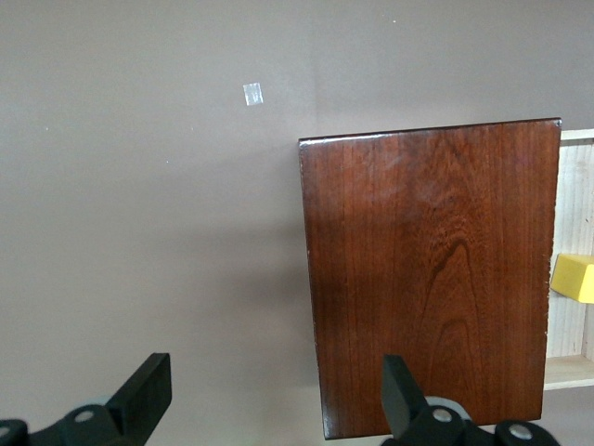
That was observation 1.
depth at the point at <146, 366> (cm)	14
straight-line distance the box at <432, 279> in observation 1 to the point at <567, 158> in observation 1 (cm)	24
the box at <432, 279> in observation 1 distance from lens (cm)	38
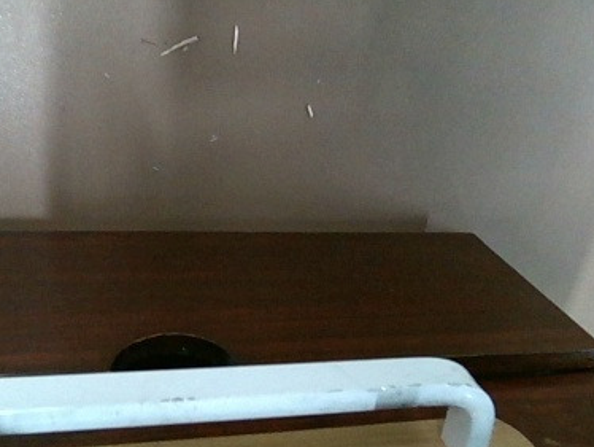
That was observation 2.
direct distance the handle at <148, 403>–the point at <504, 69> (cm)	24
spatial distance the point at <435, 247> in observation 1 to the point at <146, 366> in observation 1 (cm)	31
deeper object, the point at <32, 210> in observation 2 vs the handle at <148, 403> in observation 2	point at <32, 210> in observation 2
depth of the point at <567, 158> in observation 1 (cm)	44
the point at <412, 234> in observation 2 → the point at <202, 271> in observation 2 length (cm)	12
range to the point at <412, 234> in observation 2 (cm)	31
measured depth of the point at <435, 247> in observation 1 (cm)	37
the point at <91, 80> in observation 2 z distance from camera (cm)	25
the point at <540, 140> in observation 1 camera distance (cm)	35
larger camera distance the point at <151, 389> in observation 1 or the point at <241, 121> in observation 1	point at <241, 121> in observation 1
